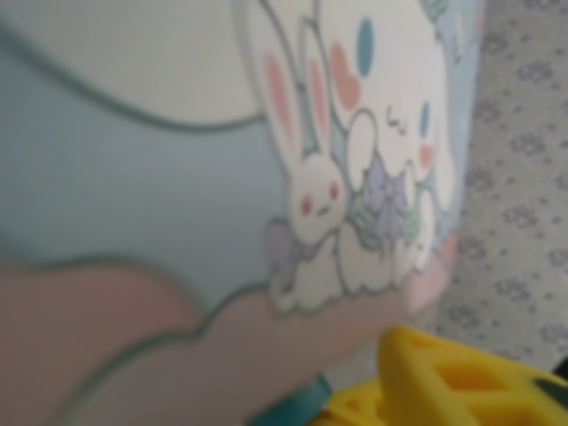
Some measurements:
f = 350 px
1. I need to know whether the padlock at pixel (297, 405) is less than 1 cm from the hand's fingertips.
No.
